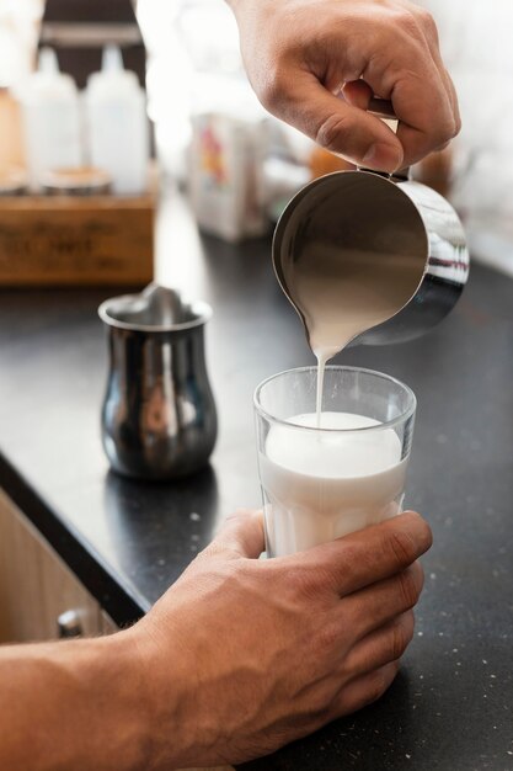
distance camera to the glass rim (centimetres) ... 85
3D distance between point <369, 198> and the stainless steel milk pitcher at <381, 235> (centimetres) ... 2
the clear drinking glass camera depth (centimetres) ... 79
the stainless steel milk pitcher at <381, 235> z-depth (centimetres) ... 84
camera range to point <349, 200> (centimetres) ... 84
depth of point <443, 649> (centimetres) ... 84
